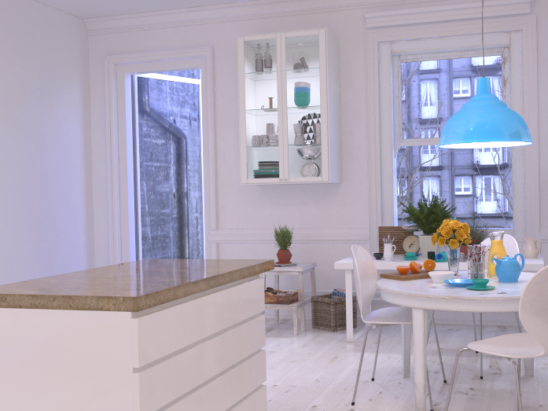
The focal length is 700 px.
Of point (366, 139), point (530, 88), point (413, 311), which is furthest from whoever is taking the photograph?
point (366, 139)

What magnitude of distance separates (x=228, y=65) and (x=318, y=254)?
6.46ft

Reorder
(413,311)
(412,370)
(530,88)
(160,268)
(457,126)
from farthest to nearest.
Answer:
(530,88) > (412,370) > (457,126) > (413,311) > (160,268)

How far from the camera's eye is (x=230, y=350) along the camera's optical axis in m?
2.72

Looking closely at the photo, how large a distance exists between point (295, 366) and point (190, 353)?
2.31 m

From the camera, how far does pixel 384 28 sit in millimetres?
6078

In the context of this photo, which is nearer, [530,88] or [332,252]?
[530,88]

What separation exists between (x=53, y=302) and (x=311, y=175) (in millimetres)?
3920

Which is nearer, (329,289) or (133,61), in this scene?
(329,289)

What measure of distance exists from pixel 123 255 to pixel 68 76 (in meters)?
1.82

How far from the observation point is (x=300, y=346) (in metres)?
5.20

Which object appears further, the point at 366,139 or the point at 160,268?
the point at 366,139

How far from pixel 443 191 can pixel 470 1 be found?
377 cm

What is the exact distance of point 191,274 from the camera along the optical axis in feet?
8.72

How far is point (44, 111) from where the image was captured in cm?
651

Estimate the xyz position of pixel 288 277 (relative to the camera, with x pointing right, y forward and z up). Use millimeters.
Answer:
(133, 6461, -663)

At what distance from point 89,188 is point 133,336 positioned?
5.24 m

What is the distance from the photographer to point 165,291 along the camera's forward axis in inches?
88.8

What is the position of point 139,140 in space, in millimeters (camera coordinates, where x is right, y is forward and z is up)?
(-1379, 7297, 672)

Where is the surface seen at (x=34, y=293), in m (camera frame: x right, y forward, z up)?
(-0.75, 2.25, -0.28)

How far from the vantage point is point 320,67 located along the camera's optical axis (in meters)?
5.90

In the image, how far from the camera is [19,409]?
2250 millimetres

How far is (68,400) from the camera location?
7.18ft
